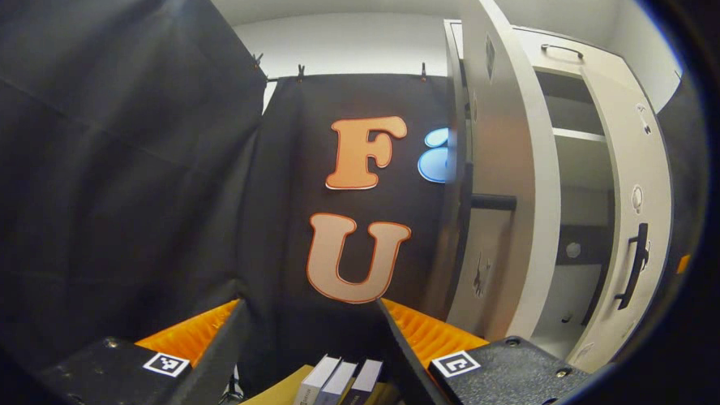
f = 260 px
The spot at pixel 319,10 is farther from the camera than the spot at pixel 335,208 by 0.768 metres.
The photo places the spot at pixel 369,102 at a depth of 0.895 metres.
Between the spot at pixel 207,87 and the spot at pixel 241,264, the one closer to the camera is the spot at pixel 207,87.
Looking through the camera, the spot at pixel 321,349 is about 0.739 metres away.
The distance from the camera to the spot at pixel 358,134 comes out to 0.858 metres.
